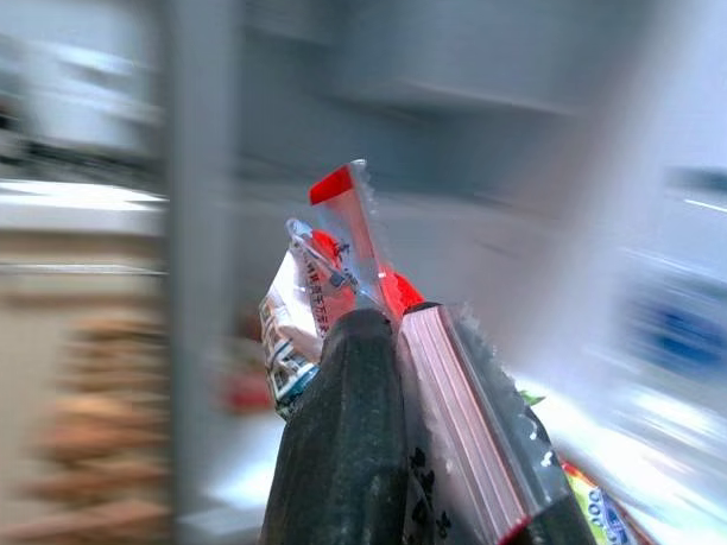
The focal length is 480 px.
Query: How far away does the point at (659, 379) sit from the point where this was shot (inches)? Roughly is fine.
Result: 13 inches
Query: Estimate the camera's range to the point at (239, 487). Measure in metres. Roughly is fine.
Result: 0.32 metres
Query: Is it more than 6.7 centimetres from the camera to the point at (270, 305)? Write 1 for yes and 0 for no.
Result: 1
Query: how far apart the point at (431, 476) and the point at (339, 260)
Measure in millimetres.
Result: 59 millimetres
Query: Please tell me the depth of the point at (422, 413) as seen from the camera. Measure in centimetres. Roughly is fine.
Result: 7 centimetres
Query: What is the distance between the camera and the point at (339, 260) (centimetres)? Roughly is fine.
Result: 11 centimetres
